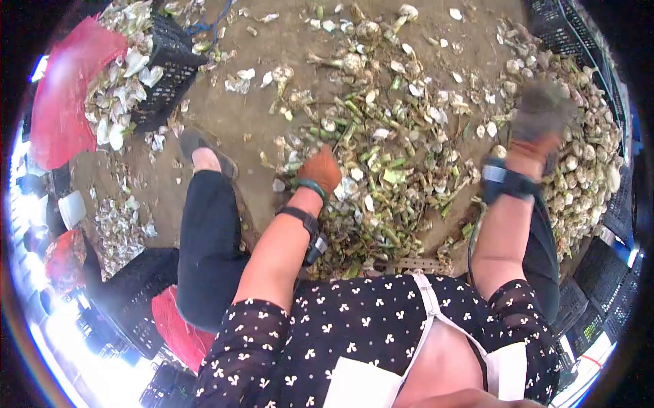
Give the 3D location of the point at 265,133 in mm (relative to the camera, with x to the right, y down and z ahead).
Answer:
(-157, -168, 486)

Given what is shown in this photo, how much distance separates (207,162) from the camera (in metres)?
0.451

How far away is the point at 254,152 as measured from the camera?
0.508 m

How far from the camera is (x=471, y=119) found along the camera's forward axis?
407mm

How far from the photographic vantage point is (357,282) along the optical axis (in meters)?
0.228

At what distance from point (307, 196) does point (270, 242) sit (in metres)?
0.132

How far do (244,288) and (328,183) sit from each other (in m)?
0.251

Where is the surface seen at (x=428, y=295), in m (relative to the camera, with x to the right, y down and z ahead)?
(0.106, 0.101, 0.189)

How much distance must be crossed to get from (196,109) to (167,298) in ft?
1.738

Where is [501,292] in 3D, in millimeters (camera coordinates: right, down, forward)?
(212, 113, 172)

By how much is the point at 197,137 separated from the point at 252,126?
0.202 meters

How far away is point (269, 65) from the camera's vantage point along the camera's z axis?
1.383 feet

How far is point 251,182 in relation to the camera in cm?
55.8

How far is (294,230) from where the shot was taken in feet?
1.013

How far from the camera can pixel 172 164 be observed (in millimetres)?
548

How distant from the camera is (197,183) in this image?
1.344ft
